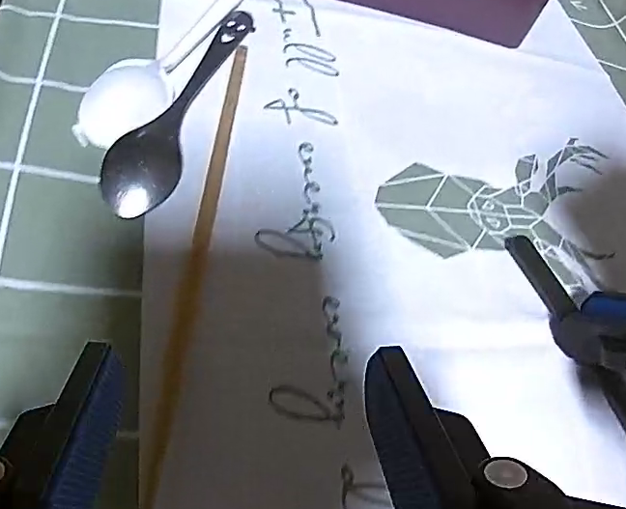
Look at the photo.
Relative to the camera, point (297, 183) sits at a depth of 23.5 cm.
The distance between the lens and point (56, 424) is 8.7 cm.
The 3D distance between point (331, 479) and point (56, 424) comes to 10.9 cm.
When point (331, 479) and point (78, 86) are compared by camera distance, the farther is point (78, 86).
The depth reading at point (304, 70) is 27.4 cm.
